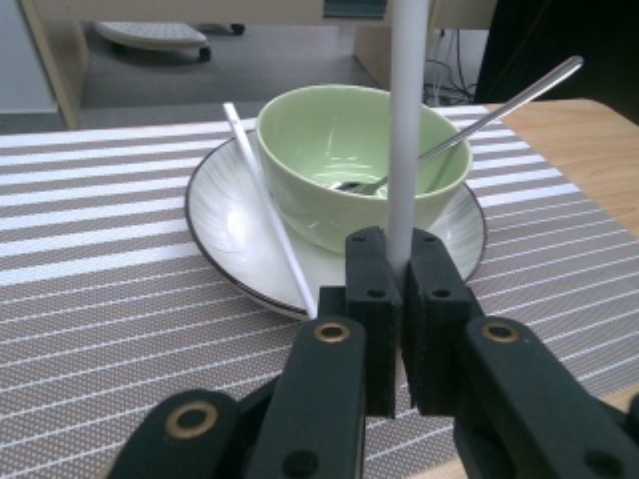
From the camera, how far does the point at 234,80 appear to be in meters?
1.672

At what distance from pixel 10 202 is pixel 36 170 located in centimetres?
3.4

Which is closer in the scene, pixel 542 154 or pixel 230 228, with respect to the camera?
pixel 230 228

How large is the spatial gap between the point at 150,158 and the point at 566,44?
129.1 centimetres

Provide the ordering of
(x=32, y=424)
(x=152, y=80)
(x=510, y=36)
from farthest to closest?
1. (x=152, y=80)
2. (x=510, y=36)
3. (x=32, y=424)

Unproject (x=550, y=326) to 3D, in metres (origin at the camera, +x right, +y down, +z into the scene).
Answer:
(0.137, 0.052, 0.248)

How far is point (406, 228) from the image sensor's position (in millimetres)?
91

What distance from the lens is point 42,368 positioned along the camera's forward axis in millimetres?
206

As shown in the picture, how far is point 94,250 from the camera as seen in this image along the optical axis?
259 mm

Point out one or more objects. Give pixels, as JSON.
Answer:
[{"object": "white chopstick", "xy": [402, 120]}]

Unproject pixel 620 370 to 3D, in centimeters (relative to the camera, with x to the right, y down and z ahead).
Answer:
(16.8, 7.3, 23.0)

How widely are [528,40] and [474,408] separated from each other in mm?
1426

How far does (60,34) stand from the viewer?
1.335 metres

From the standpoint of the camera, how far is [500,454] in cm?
6.5

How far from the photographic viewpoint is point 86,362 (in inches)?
8.24

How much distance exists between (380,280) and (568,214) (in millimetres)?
306

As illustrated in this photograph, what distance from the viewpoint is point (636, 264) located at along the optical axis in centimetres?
29.4

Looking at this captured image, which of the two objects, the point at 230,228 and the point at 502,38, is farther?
the point at 502,38
